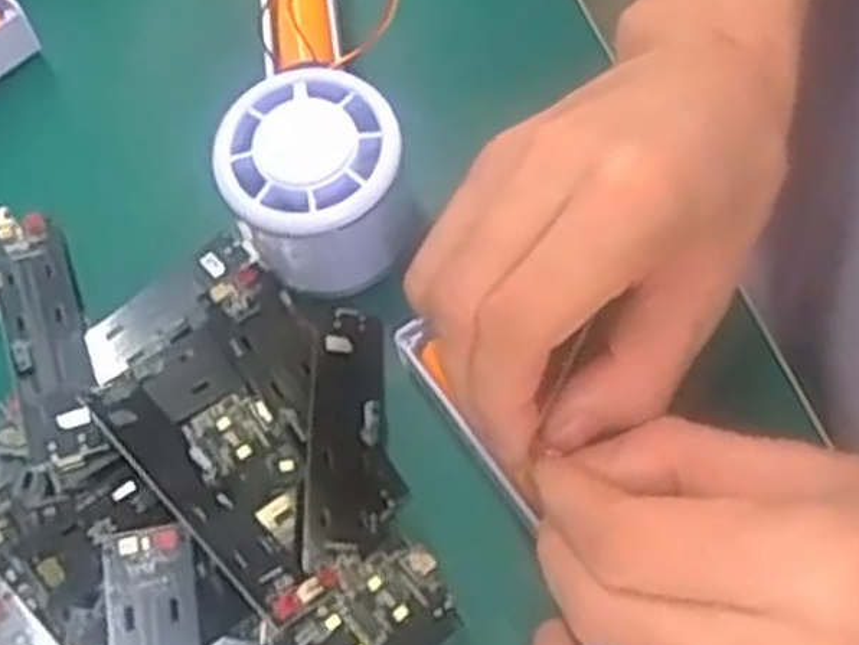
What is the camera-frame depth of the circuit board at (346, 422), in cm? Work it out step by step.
Edges: (353, 309), (341, 552)
Actual span parallel to the image plane: about 7.7 cm
Span in pixels = sqrt((353 - 341)^2 + (552 - 309)^2) = 243 px
Focal length: about 1120 px
Distance from the camera = focal length * actual span / span in pixels = 1120 * 7.7 / 243 = 35.5 cm
